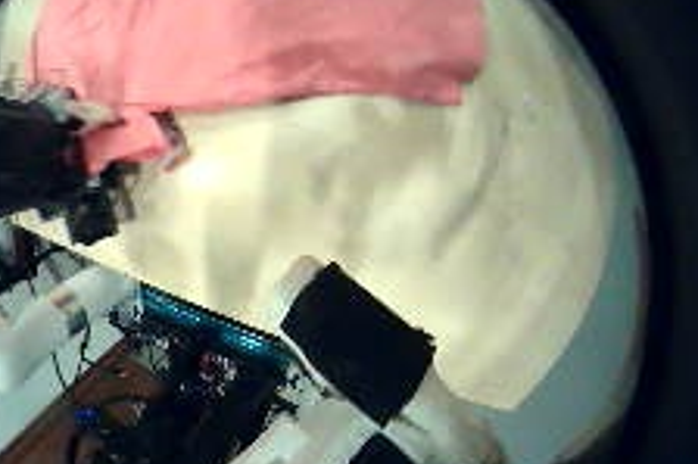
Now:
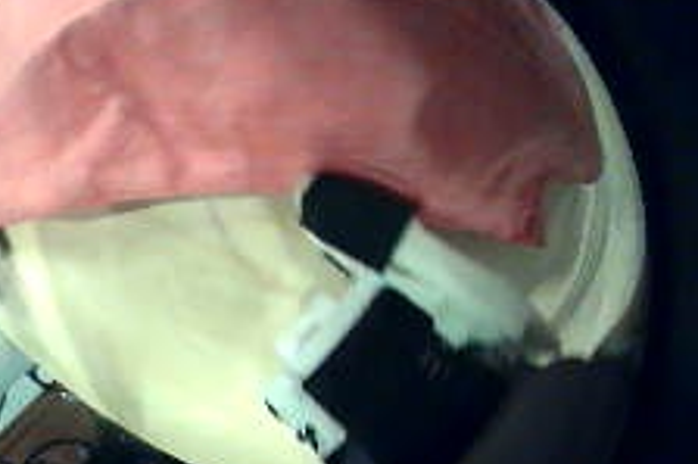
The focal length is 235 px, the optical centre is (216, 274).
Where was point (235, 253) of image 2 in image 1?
[339, 135]
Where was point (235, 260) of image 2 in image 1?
[339, 138]
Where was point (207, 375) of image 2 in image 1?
[321, 210]
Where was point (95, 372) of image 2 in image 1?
[225, 247]
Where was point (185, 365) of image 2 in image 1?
[308, 206]
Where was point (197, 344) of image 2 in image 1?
[318, 187]
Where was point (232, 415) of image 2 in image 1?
[332, 243]
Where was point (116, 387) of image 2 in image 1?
[243, 255]
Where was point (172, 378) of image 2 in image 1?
[297, 221]
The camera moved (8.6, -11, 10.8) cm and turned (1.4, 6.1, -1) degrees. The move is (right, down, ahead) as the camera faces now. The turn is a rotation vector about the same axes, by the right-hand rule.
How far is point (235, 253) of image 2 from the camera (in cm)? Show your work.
Match in image 1: (339, 135)
Lens distortion: too large to triangulate
Depth ~ 8.2 cm
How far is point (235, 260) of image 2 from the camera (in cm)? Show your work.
Match in image 1: (339, 138)
Lens distortion: too large to triangulate
Depth ~ 8.3 cm
